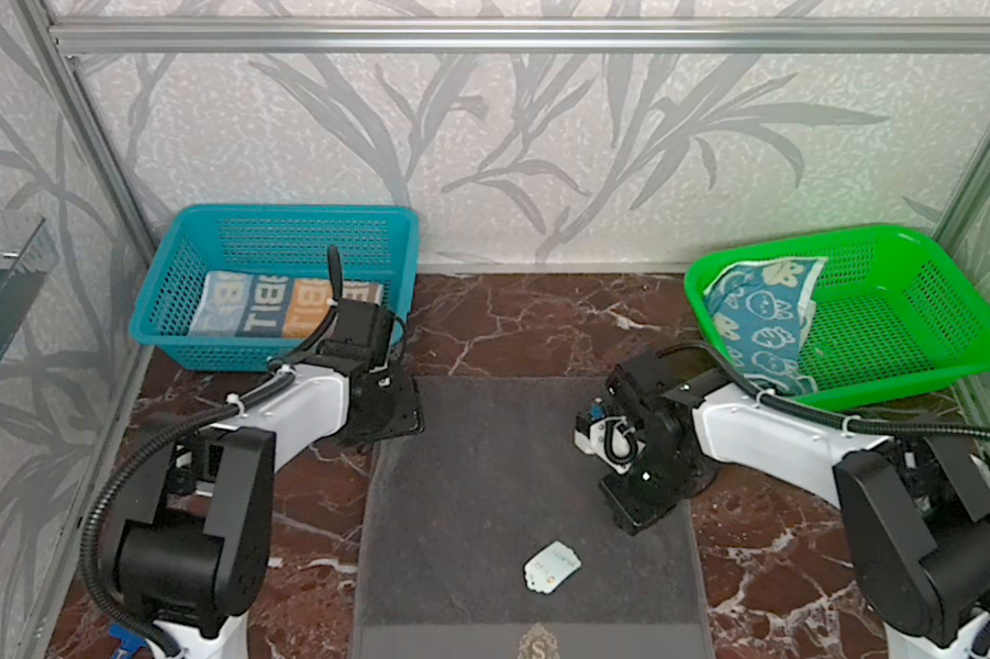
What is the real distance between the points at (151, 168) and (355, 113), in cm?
30.7
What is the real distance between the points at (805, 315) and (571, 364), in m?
0.347
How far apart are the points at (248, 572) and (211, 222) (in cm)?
76.0
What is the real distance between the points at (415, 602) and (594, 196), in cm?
62.6
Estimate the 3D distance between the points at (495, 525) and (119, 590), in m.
0.485
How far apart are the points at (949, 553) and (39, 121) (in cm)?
105.3
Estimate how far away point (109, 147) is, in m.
1.075
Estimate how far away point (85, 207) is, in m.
1.088
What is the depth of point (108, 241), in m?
1.147
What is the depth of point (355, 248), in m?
1.210
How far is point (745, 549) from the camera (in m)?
0.948
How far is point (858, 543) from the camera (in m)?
0.556
